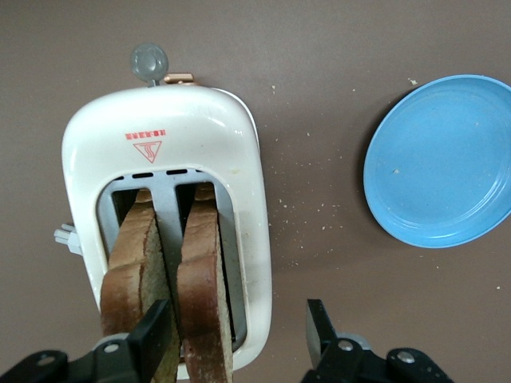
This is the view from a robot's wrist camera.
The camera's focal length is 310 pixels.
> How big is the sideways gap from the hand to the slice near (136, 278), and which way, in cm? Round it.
Left by 5 cm
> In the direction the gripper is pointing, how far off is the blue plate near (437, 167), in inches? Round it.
8 in
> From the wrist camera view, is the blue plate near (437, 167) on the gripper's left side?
No
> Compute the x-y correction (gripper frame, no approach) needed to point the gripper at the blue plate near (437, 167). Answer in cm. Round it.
Right by 22 cm, up by 8 cm
